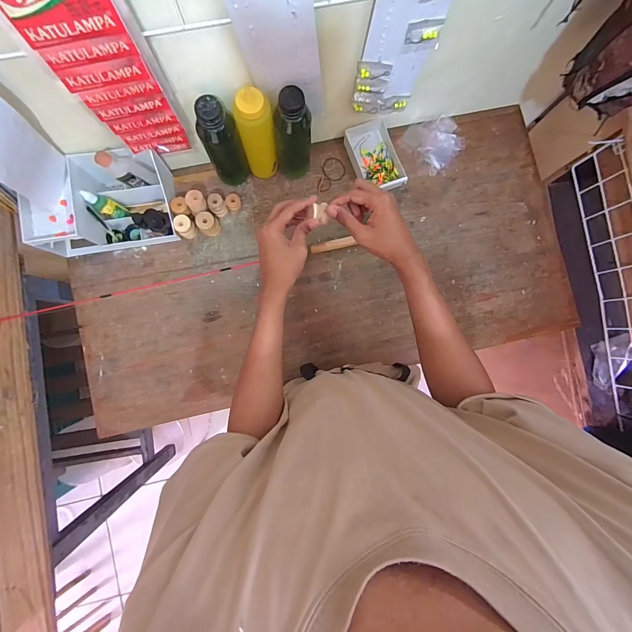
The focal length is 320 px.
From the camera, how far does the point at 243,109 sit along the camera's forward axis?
0.487m

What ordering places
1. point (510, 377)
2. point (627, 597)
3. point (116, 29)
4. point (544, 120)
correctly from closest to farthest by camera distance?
point (627, 597) < point (116, 29) < point (544, 120) < point (510, 377)

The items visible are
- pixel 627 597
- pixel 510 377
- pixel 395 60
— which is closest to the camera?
pixel 627 597

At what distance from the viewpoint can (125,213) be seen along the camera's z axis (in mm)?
618

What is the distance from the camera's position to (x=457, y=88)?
0.609 meters

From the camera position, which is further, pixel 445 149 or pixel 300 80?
pixel 445 149

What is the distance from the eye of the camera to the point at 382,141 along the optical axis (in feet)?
2.201

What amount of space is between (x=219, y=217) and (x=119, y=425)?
0.449m

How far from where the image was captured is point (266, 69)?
0.459m

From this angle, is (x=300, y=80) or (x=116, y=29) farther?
(x=300, y=80)

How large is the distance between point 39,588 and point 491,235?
40.13 inches

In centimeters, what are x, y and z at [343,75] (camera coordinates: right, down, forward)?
(4.5, -39.3, 52.6)

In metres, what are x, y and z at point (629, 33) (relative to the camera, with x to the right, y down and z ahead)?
(0.378, -0.341, 0.388)

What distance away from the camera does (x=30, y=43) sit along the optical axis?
0.331m

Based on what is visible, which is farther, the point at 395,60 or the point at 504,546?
the point at 395,60

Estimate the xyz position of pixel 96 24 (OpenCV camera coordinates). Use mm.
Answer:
(-225, -299, 330)

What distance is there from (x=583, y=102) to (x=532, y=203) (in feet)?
0.706

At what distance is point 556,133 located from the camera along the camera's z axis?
2.411 ft

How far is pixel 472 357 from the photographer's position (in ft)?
1.345

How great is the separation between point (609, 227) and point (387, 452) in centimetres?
68.8

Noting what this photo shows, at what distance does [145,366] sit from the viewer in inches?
24.86

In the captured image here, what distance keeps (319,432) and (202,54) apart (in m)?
0.504

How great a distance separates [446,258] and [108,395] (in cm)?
72.4
